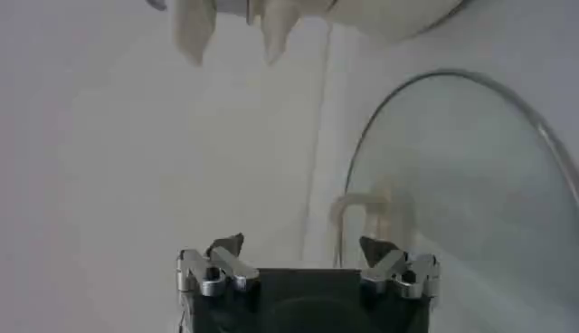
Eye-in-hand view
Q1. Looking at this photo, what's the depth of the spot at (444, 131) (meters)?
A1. 0.218m from the camera.

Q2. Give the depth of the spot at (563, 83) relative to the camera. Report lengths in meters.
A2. 0.138m, roughly.

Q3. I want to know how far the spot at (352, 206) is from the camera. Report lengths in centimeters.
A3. Somewhere near 37.1cm.

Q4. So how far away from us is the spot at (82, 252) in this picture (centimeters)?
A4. That's 55.7cm.

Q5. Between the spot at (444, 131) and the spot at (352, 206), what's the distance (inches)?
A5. Estimated: 6.9in.

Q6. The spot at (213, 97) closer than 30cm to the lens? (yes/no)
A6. no

